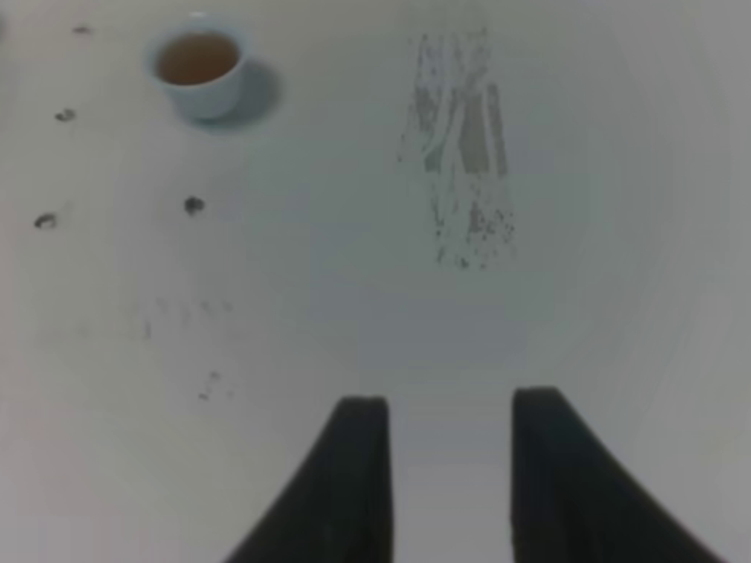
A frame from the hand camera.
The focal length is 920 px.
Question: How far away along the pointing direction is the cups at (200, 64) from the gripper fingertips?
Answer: Approximately 15.2 in.

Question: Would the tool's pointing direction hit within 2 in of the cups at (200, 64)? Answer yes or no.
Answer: No.

